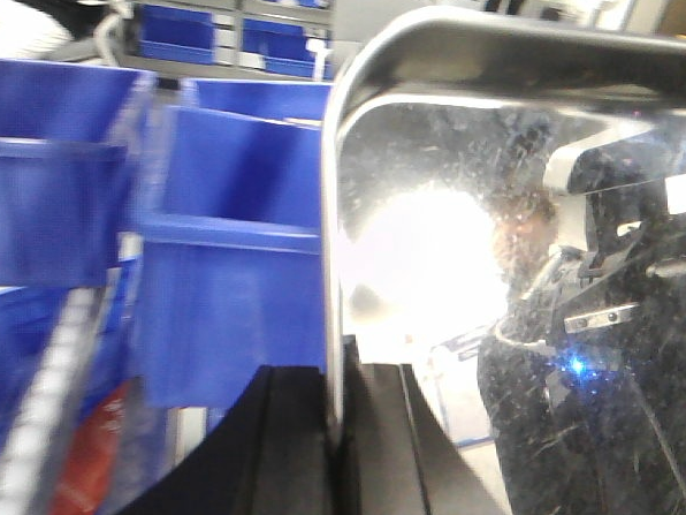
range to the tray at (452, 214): 0.19 m
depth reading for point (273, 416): 0.10 m
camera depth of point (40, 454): 0.46 m
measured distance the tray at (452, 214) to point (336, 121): 0.07 m
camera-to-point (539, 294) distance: 0.19 m
